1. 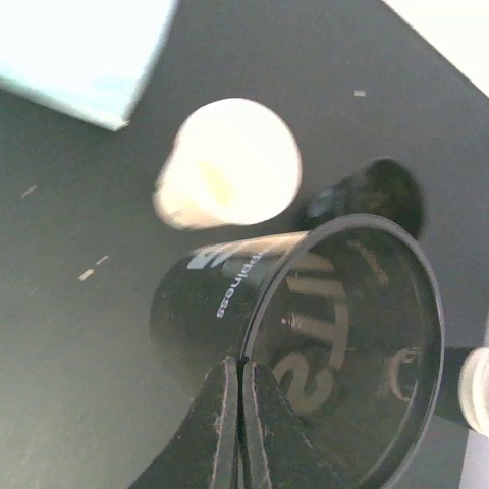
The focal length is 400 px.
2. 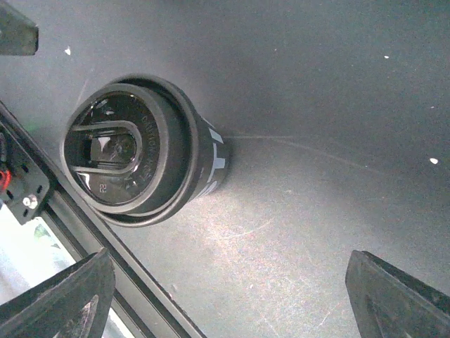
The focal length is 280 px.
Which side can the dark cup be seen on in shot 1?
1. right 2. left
1
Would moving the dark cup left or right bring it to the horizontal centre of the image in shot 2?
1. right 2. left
1
